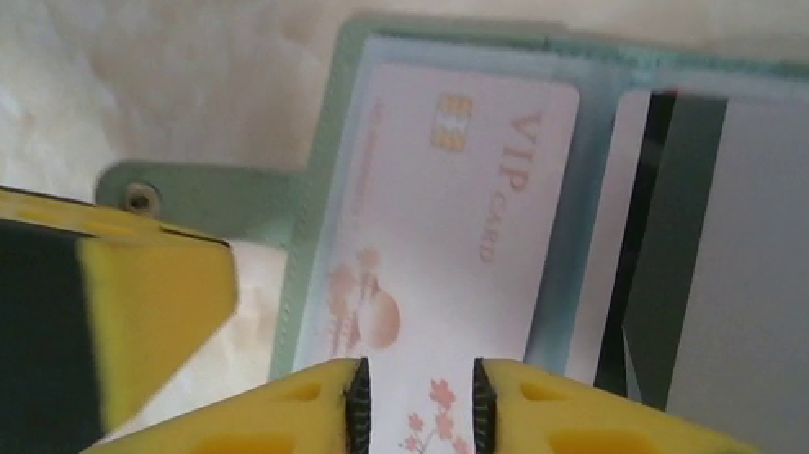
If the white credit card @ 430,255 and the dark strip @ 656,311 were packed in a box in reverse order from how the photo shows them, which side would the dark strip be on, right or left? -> left
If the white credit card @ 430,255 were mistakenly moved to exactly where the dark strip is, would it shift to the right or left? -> right
